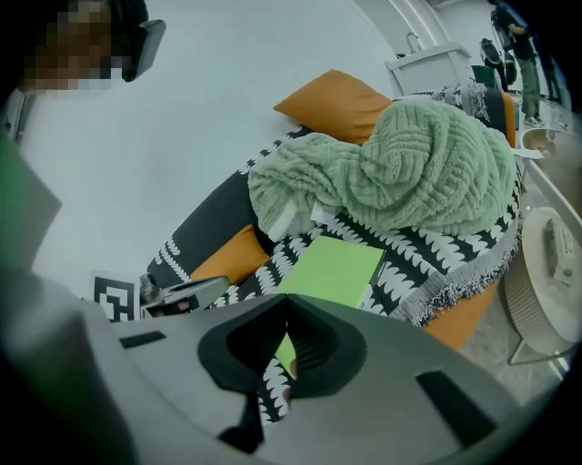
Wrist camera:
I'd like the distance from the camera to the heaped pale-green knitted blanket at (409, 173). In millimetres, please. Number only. 149
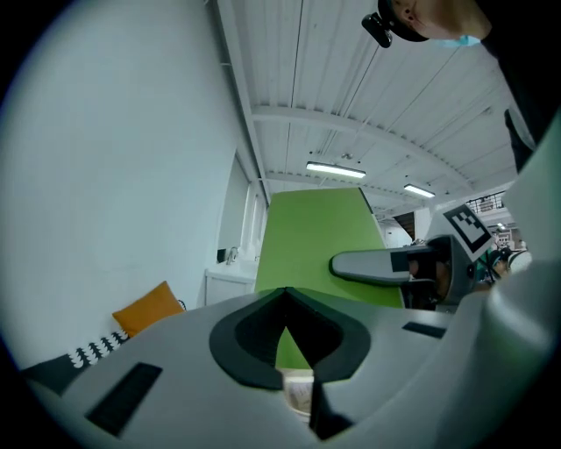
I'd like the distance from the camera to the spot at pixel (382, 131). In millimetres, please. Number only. 1433
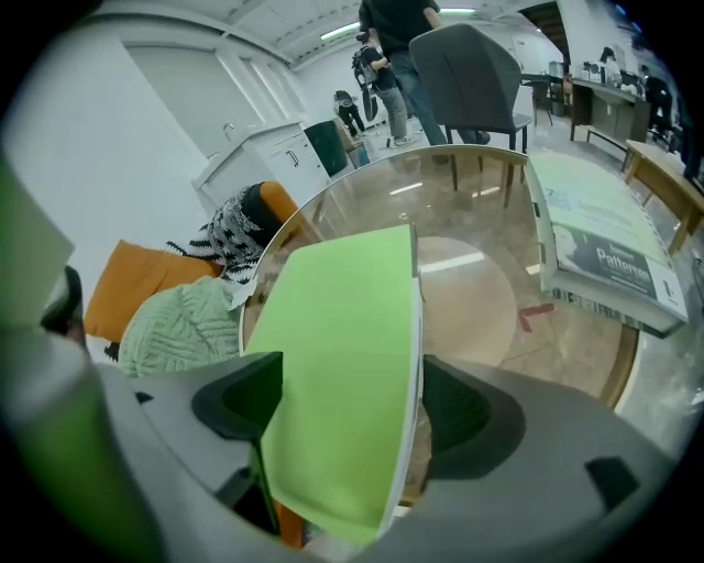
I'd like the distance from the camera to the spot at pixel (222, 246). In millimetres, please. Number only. 510
